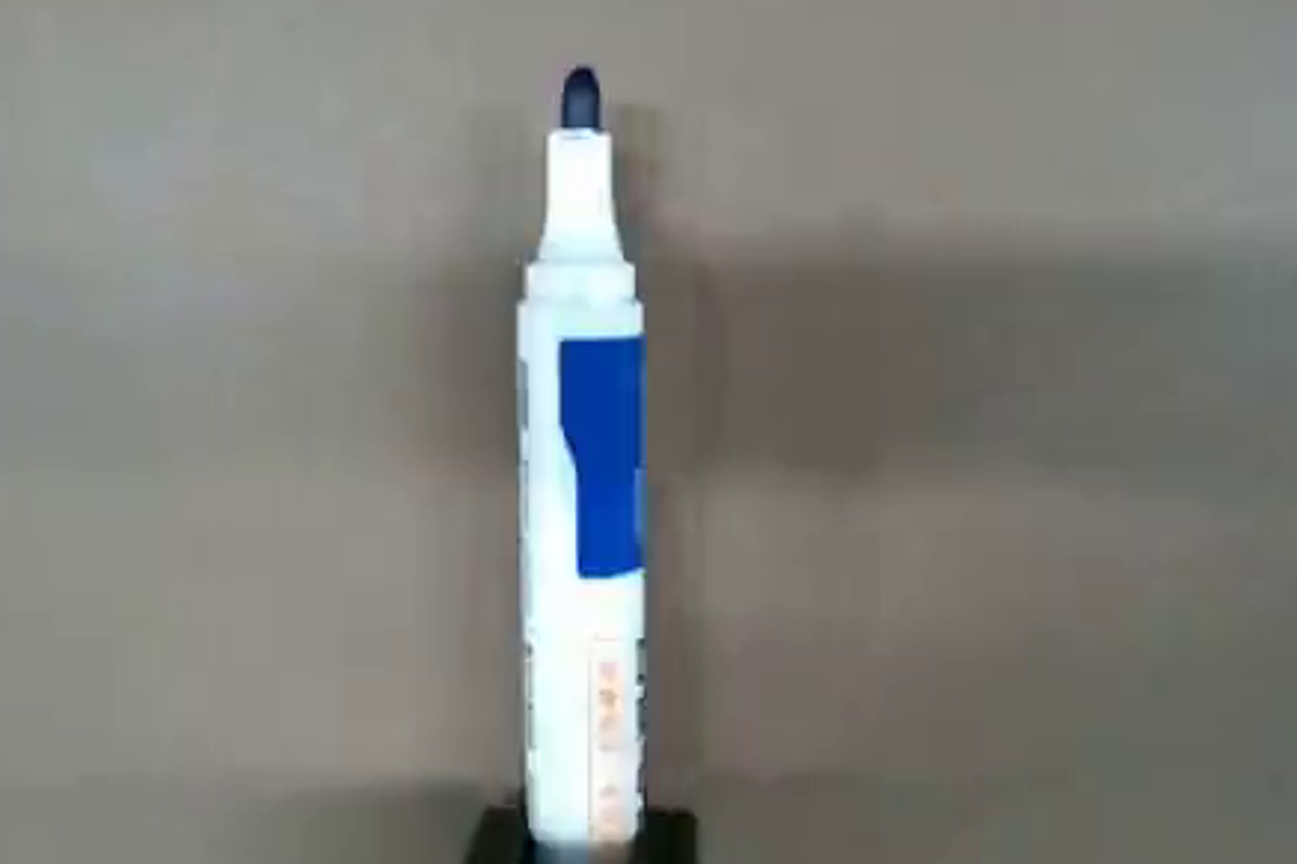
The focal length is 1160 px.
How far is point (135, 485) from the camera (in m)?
0.159
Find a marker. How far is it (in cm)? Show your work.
Location: (577, 322)
Edges: (523, 607), (642, 607)
Apparent span = 642 − 523 = 119 px
True span ≈ 1.4 cm
Distance from the camera = focal length × true span ÷ apparent span = 1160 × 1.4 ÷ 119 = 13.6 cm
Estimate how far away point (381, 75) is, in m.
0.150
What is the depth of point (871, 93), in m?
0.150
